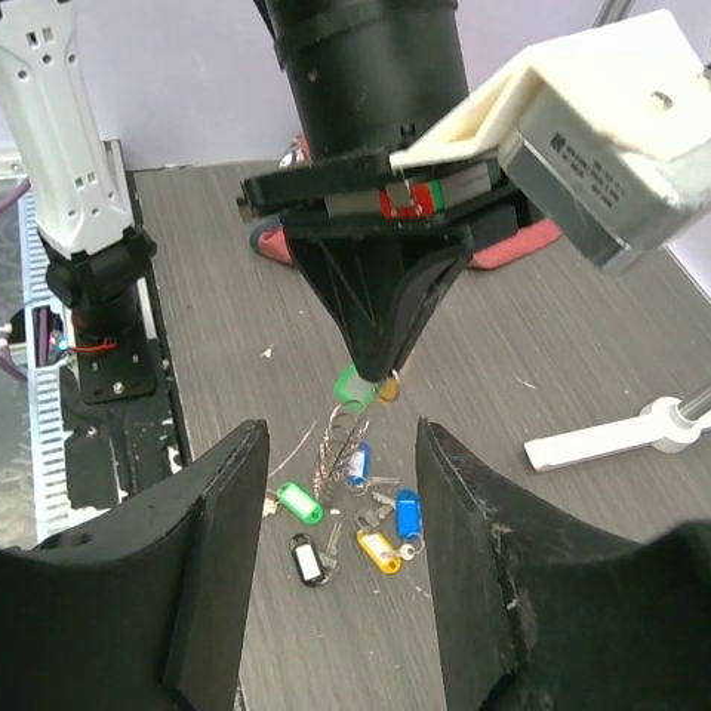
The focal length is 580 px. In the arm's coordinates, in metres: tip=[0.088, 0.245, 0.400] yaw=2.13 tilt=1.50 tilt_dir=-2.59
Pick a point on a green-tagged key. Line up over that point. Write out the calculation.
Green-tagged key: pixel (295, 499)
Spot straight below the gripper: (270, 668)
Gap right in the image ≈ 0.012 m
Gap up in the image ≈ 0.140 m
Image right, in the arm's axes = (cos(yaw), sin(yaw)) = (cos(2.13), sin(2.13)) = (-0.531, 0.848)
Image up, in the arm's axes = (-sin(yaw), cos(yaw)) = (-0.848, -0.531)
Move = gap right · image right + gap up · image up = 0.012 · (-0.531, 0.848) + 0.140 · (-0.848, -0.531) = (-0.125, -0.064) m
Target = tip + move = (0.088, 0.245) + (-0.125, -0.064) = (-0.037, 0.181) m
Length of the move = √((-0.125)² + (-0.064)²) = 0.140 m
Lined up to begin with (within 0.02 m)? 0.140 ≥ 0.02, so no
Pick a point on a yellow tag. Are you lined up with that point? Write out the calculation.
Yellow tag: pixel (375, 544)
Spot straight below the gripper: (270, 668)
Gap right in the image ≈ 0.087 m
Gap up in the image ≈ 0.103 m
Image right, in the arm's axes = (cos(yaw), sin(yaw)) = (cos(2.13), sin(2.13)) = (-0.531, 0.848)
Image up, in the arm's axes = (-sin(yaw), cos(yaw)) = (-0.848, -0.531)
Move = gap right · image right + gap up · image up = 0.087 · (-0.531, 0.848) + 0.103 · (-0.848, -0.531) = (-0.134, 0.019) m
Target = tip + move = (0.088, 0.245) + (-0.134, 0.019) = (-0.046, 0.264) m
Length of the move = √((-0.134)² + 0.019²) = 0.135 m
Lined up (within 0.02 m)? 0.135 ≥ 0.02, so no
